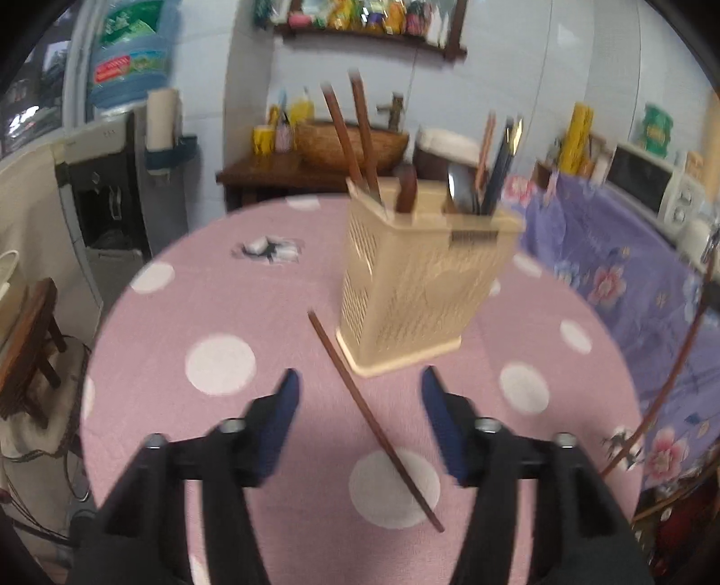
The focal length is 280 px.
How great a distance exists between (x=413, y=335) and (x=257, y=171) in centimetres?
71.7

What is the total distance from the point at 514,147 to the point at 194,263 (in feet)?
1.369

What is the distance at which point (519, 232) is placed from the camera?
200 mm

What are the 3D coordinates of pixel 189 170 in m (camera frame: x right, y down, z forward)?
(-0.576, -0.441, 0.718)

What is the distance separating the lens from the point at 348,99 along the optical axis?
91.2cm

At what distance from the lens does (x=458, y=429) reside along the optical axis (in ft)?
0.252

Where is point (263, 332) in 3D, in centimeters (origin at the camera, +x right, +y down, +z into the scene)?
(-10.1, 3.1, 27.1)

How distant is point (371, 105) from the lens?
0.932 metres

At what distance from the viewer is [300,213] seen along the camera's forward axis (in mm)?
497

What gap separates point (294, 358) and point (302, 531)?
0.515 ft

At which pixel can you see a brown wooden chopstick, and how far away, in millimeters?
(371, 420), 216 millimeters

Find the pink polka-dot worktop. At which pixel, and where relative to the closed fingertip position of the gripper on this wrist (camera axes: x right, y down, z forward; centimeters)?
(216, 315), offset (-15.9, -2.0, 14.5)

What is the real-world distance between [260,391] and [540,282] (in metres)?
0.502

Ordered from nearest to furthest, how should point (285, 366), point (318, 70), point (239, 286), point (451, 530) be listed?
point (451, 530) < point (285, 366) < point (239, 286) < point (318, 70)

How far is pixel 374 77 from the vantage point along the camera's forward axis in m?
0.846

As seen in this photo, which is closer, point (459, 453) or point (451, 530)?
point (459, 453)

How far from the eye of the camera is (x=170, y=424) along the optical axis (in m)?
0.173

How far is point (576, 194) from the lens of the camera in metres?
0.786

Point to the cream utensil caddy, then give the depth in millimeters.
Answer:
[414,288], 193 millimeters

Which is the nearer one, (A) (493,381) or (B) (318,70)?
(A) (493,381)
